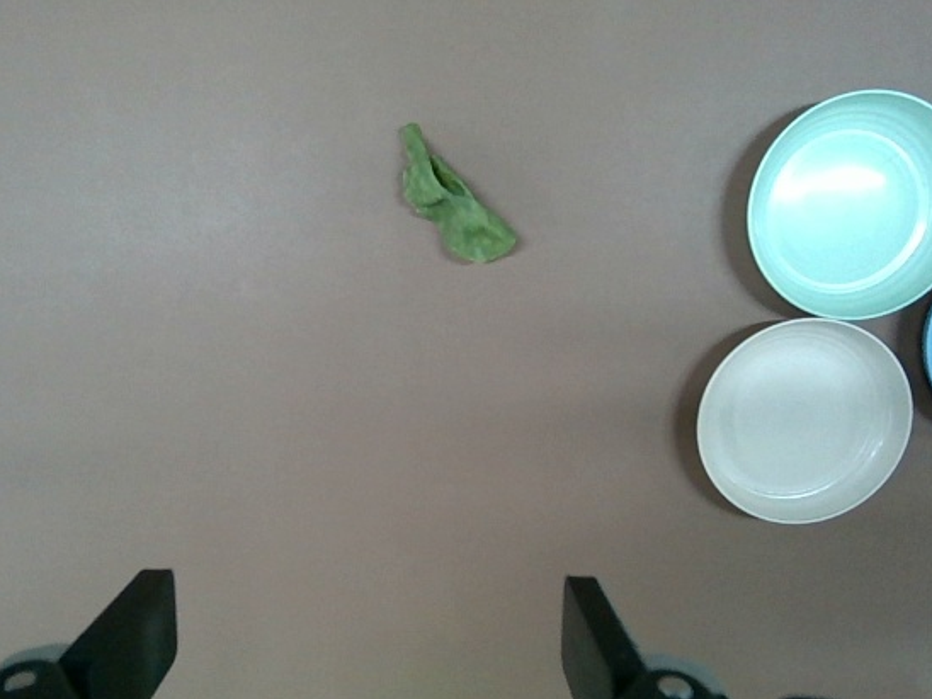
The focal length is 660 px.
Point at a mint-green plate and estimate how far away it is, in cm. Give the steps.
Location: (851, 191)
Endpoints: (849, 94), (849, 318)
Size in the image = 318 - 94 = 224 px
Physical size ≈ 19.6 cm
Depth = focal length · physical size / size in the image = 660 · 19.6 / 224 = 57.8 cm
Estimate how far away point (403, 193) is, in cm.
59.3
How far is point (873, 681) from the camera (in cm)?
67.4
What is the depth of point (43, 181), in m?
0.612
